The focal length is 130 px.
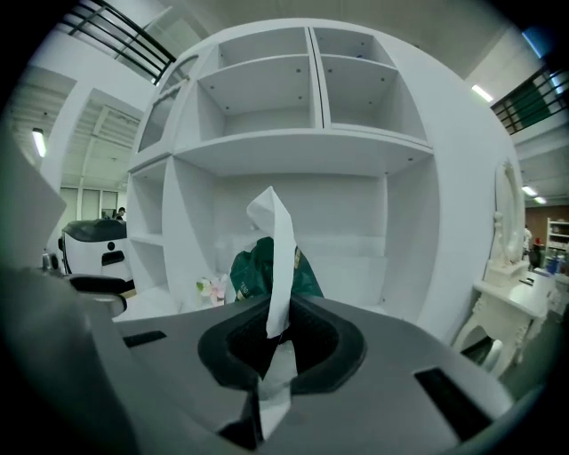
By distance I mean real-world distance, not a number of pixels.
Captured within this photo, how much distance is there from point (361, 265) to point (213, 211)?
60.9 centimetres

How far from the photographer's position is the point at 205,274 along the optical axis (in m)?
0.458

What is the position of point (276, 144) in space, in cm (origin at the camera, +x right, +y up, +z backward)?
(-2.1, 19.4, -28.7)

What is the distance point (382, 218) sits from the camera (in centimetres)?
45.7

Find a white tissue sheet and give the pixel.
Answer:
(280,238)

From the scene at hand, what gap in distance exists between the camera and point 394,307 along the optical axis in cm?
34.1

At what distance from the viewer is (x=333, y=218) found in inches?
19.37

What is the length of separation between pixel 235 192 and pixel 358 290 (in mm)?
641

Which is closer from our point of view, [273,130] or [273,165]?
[273,130]

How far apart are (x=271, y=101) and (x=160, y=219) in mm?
678

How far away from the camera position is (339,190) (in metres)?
0.482

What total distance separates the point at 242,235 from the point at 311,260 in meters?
0.308

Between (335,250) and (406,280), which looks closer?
(406,280)

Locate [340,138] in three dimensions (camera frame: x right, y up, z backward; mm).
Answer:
(116, 188, -242)

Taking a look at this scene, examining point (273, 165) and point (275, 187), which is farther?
point (275, 187)

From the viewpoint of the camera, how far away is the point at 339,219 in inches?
19.23

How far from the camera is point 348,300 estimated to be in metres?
0.453

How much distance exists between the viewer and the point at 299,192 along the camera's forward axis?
0.509 m
